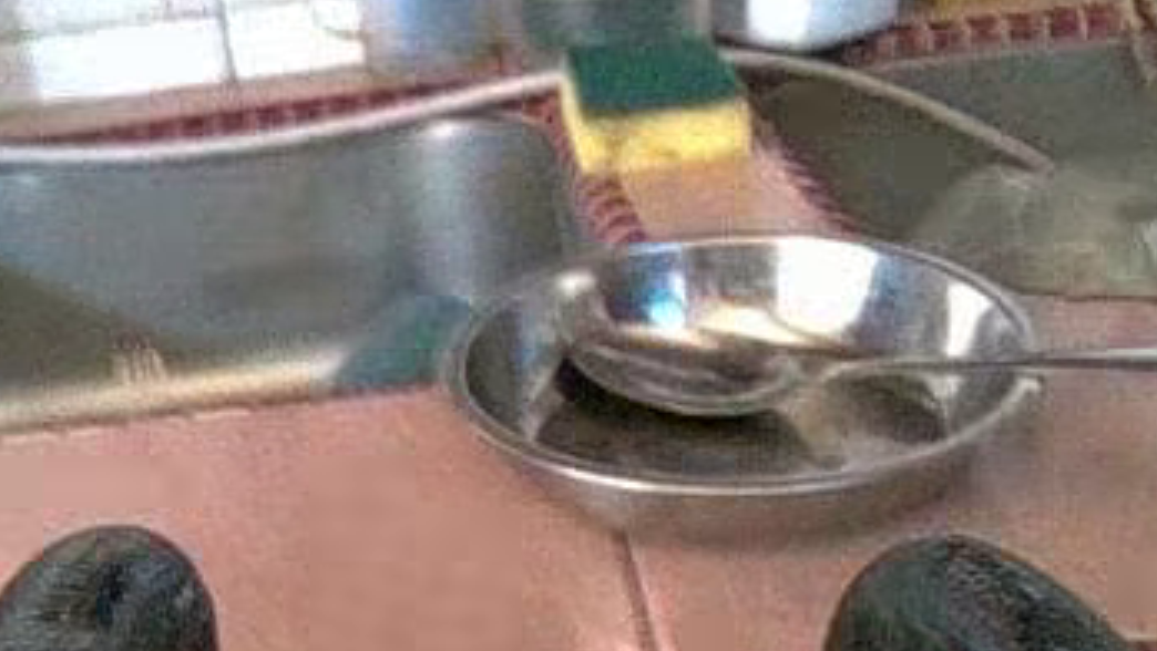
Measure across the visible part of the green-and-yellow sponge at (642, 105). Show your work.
Actual size ≈ 7.1 cm
Opposite edges: (563, 113), (741, 96)
Size in pixels = √((741 - 563)² + (113 - 96)²) = 179 px
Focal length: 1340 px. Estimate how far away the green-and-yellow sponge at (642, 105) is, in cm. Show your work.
Depth = focal length × actual size / size in pixels = 1340 × 7.1 / 179 = 53.2 cm
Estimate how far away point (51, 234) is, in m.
0.692
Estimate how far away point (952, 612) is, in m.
0.090
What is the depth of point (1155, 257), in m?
0.629
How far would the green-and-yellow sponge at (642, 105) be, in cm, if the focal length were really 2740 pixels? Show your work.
Depth = focal length × actual size / size in pixels = 2740 × 7.1 / 179 = 108.7 cm
